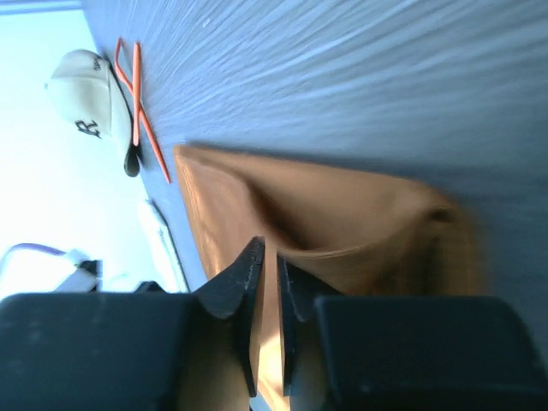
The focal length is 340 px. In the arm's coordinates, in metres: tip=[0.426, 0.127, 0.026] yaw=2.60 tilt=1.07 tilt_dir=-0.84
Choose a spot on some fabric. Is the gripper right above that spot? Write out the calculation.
Fabric: pixel (370, 233)
Spot straight below the gripper: (272, 244)
Gap right in the picture ~ 0.047 m
Gap up in the picture ~ 0.038 m
Picture right, in the arm's axes = (cos(yaw), sin(yaw)) = (cos(2.60), sin(2.60)) = (-0.857, 0.516)
Picture up, in the arm's axes = (-sin(yaw), cos(yaw)) = (-0.516, -0.857)
Move = gap right * picture right + gap up * picture up = 0.047 * (-0.857, 0.516) + 0.038 * (-0.516, -0.857) = (-0.060, -0.008) m
New position = tip + move = (0.426, 0.127) + (-0.060, -0.008) = (0.366, 0.119) m
Distance to move = sqrt((-0.060)**2 + (-0.008)**2) = 0.061 m
Lined up (within 0.02 m)? 0.061 >= 0.02, so no
